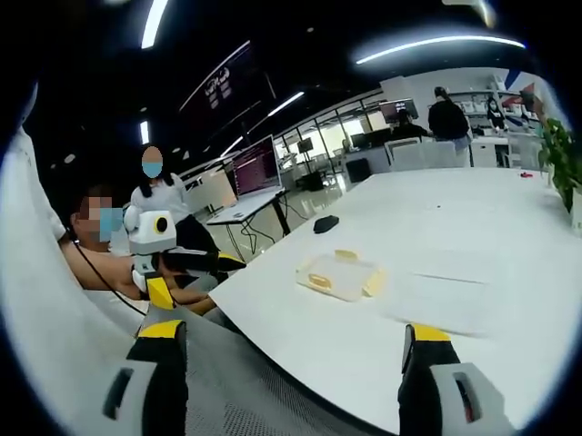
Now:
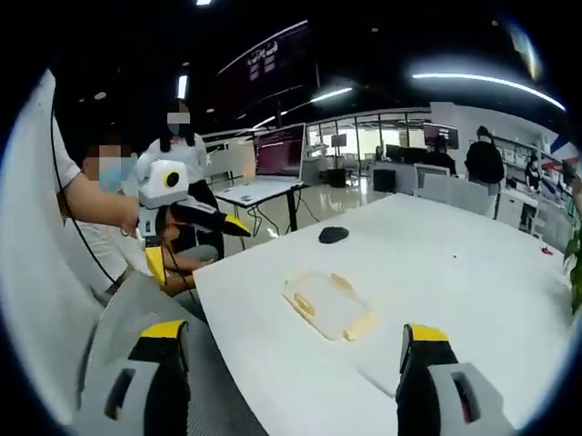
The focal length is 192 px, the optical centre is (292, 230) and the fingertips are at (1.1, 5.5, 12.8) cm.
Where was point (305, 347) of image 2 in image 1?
[332, 314]
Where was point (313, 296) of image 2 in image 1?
[325, 274]
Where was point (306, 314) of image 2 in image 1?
[323, 289]
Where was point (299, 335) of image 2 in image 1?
[324, 307]
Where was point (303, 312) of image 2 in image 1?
[320, 288]
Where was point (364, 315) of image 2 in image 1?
[374, 272]
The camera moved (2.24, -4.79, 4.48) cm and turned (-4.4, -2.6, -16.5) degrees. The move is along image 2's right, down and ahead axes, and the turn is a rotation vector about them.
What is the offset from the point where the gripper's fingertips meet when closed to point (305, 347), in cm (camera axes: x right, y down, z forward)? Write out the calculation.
Same point in image 1: (332, 314)
Lens distortion: too large to triangulate
Depth by eye ≈ 26.3 cm
Right of the camera ≈ 2.1 cm
Down from the camera ≈ 18.5 cm
From the fingertips = (right, down, depth) - fingertips = (2.1, 18.5, 26.3) - (1.1, 5.5, 12.8) = (1.0, 13.0, 13.5) cm
Is that point where the fingertips would close? no
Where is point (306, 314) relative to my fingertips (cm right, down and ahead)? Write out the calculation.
Same point in image 1: (323, 289)
Lens distortion: too large to triangulate
Depth by eye ≈ 31.9 cm
Right of the camera ≈ 2.5 cm
Down from the camera ≈ 15.0 cm
From the fingertips = (right, down, depth) - fingertips = (2.5, 15.0, 31.9) - (1.1, 5.5, 12.8) = (1.4, 9.5, 19.1) cm
Is that point where the fingertips would close? no
